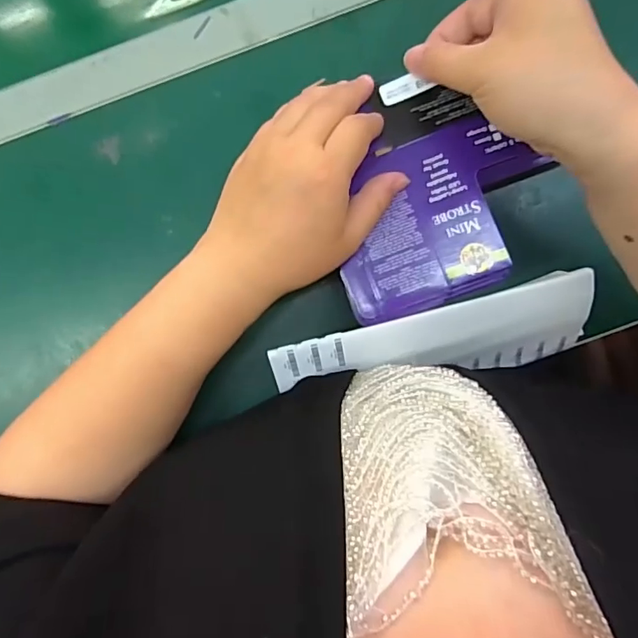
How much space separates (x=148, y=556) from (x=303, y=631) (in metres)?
0.084

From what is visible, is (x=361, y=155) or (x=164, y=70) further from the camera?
(x=164, y=70)

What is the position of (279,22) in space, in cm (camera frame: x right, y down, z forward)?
(-3.1, -23.4, 37.1)

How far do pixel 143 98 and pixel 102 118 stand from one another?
3.6cm

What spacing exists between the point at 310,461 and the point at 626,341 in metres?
0.249

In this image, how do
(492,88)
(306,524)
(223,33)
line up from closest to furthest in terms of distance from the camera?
(306,524)
(492,88)
(223,33)

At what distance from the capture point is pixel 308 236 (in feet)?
0.902

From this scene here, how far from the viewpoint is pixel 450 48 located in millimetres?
262

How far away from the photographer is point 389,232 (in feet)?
1.028

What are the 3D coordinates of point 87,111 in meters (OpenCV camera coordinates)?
(-0.184, -0.165, 0.369)

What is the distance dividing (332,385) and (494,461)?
0.329 feet

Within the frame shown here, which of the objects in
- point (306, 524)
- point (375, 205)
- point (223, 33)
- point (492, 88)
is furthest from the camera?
point (223, 33)

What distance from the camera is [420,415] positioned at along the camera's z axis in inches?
10.51

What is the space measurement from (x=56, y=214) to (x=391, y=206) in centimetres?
25.9

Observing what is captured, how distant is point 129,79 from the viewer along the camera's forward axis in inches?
14.44

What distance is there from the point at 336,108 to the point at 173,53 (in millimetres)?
177

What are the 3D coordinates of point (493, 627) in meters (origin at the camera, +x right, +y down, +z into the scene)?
(0.066, 0.116, 0.210)

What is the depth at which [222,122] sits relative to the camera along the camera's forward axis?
1.228 feet

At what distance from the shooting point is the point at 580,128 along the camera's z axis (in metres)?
0.243

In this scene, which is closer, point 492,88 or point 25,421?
point 492,88

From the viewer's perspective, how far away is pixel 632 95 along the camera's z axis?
0.803 feet

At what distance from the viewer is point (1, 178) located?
1.210 ft
